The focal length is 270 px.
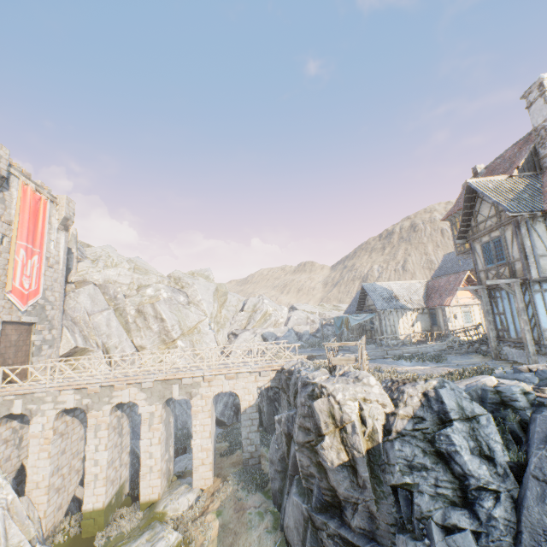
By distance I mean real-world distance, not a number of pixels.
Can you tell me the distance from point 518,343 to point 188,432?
26.9 m

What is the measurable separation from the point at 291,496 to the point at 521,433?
8948 millimetres

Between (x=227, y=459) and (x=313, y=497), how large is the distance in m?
10.8

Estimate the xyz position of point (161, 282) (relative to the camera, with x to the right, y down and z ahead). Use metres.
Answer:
(-15.75, 1.27, 38.62)

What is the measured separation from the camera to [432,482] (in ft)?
25.0

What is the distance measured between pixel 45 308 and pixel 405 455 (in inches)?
991

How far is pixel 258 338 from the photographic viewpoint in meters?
35.8

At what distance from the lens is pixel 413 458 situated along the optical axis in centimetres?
812

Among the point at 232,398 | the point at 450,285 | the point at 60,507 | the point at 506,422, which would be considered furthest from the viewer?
the point at 232,398

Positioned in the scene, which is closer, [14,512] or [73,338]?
[14,512]

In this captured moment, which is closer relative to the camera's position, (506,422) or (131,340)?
(506,422)

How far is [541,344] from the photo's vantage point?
12.6m

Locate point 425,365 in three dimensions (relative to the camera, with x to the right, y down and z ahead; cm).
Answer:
(823, 499, 1484)

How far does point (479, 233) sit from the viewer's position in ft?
52.2

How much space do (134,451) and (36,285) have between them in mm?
14722

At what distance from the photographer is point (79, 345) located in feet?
80.4

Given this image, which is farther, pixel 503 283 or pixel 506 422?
pixel 503 283

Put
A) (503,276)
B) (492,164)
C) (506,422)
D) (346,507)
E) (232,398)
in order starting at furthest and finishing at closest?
(232,398), (492,164), (503,276), (346,507), (506,422)

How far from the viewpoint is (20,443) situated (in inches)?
685

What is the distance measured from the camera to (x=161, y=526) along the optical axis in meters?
13.6

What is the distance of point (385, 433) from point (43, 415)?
1875 centimetres

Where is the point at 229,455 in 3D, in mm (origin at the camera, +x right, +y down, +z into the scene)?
(-3128, 12908, 19438)

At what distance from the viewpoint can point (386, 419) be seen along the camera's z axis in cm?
934
